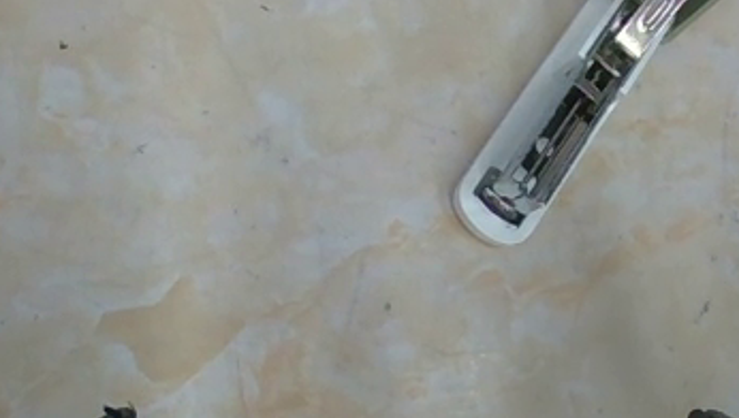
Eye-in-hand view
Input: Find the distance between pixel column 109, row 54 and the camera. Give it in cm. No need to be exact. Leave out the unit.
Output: 29
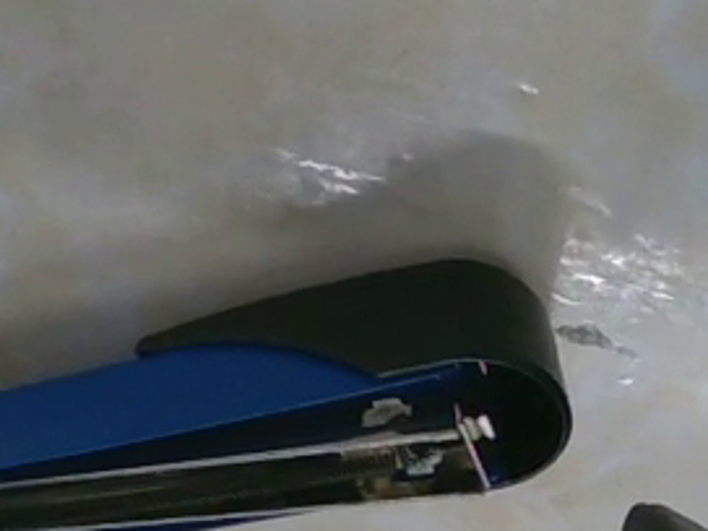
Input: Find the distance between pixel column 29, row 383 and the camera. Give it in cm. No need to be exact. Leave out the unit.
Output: 20
